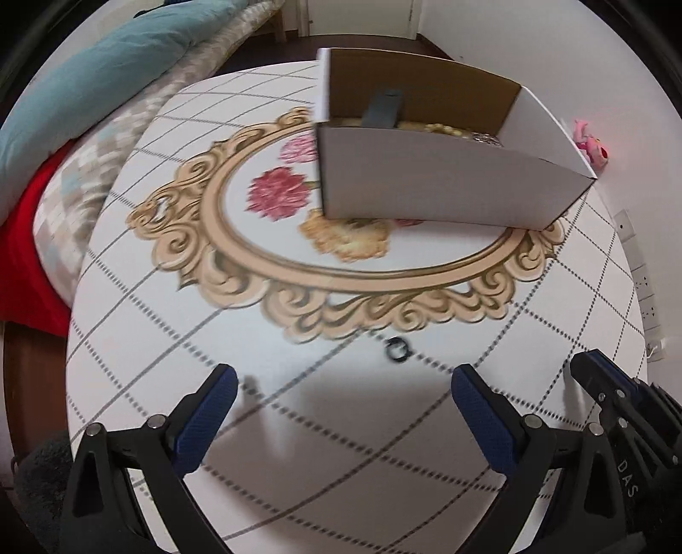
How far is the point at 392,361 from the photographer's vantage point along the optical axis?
13.1cm

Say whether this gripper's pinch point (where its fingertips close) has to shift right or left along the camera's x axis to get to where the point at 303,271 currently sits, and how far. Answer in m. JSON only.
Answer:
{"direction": "left", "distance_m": 0.022}

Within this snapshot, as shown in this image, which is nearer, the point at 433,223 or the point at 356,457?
the point at 356,457

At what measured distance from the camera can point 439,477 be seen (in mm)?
108

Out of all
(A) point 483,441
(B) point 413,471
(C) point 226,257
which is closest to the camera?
(A) point 483,441

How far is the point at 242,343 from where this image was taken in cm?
13.2

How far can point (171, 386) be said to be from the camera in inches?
4.78

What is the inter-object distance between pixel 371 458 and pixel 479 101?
28.0 cm

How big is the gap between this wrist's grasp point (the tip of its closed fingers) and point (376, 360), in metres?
0.018

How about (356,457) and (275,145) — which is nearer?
(356,457)

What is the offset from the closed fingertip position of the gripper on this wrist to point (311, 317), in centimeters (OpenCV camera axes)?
(-1.6, -2.0, 0.7)

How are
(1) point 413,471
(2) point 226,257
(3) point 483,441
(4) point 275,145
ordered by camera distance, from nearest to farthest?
(3) point 483,441 < (1) point 413,471 < (2) point 226,257 < (4) point 275,145

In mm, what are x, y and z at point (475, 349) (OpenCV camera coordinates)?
(76, 34, 133)

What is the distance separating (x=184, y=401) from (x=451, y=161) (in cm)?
15.3

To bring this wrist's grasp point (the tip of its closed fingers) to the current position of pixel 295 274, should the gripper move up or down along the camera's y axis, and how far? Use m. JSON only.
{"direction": "up", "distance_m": 0.043}

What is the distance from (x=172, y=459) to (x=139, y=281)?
14.1cm

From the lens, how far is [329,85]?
0.162m

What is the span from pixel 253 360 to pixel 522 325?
6.40 inches

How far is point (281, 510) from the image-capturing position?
0.101 m

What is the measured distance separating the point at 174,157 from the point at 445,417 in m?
0.292

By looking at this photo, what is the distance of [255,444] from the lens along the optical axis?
11.4cm

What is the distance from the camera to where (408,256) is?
0.151 metres

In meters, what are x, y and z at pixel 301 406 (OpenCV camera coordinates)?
(-0.021, 0.059, 0.122)

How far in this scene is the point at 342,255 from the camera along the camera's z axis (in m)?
0.150

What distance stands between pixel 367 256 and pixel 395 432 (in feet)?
0.323

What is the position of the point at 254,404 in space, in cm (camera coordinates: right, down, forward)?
(-4.6, 6.0, 12.1)

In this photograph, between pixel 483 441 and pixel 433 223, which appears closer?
pixel 483 441
